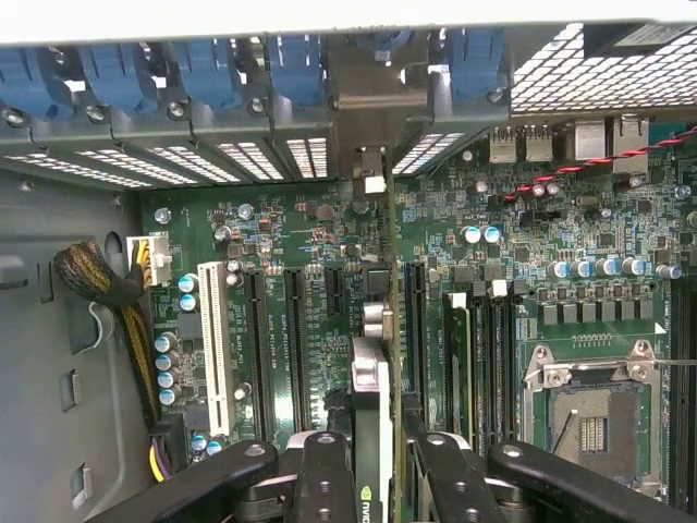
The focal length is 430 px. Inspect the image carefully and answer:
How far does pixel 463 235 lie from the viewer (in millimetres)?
222

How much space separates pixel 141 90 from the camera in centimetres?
9.7

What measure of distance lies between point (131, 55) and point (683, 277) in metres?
0.268

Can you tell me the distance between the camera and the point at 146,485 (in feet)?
0.709

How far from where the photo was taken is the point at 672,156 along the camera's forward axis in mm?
224

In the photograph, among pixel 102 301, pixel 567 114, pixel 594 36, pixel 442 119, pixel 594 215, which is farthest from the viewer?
pixel 594 215

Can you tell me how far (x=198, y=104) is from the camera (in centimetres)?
10.7

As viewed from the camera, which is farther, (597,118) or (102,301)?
(597,118)

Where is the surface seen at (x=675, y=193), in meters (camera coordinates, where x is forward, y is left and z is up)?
(0.224, -0.174, 0.039)

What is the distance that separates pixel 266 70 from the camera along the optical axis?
10.4 cm

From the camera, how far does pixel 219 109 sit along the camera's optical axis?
4.16 inches

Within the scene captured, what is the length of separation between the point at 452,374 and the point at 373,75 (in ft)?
0.543

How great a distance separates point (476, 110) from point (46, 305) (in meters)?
0.157

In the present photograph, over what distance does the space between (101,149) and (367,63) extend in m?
0.078

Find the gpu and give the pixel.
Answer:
(373, 376)

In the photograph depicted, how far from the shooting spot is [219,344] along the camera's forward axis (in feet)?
0.689

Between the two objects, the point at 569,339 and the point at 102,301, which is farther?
the point at 569,339

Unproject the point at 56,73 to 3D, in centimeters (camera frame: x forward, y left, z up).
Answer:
(9.8, 6.7, 4.5)
